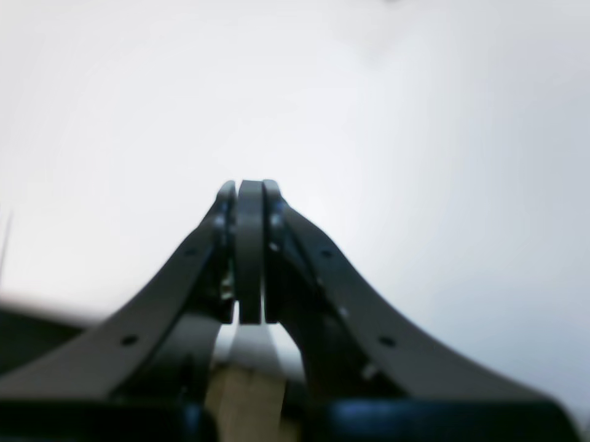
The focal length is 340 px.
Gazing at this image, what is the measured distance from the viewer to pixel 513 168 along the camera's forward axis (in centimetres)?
22.8

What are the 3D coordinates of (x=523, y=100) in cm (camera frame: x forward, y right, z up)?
(24.4, 16.0, 8.5)

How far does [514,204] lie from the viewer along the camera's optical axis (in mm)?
220

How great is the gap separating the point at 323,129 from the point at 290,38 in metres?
0.084

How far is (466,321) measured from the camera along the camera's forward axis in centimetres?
19.6

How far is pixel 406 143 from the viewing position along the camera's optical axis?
0.231 m

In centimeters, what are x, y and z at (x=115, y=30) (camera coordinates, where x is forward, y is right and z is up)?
(25.8, -14.2, 15.1)

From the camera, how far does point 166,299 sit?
0.218 feet

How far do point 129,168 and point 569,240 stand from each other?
0.284 m

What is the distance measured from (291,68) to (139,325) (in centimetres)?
23.2

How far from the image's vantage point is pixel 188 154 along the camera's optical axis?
226 mm

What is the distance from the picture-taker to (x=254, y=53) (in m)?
0.253

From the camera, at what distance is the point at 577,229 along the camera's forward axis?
0.216 metres

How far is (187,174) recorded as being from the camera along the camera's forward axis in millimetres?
221

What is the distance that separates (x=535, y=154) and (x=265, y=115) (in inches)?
7.20

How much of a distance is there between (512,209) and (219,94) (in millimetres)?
211

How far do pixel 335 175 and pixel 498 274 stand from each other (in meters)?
0.114

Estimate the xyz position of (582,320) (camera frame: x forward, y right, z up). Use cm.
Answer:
(19.8, 16.3, -5.7)
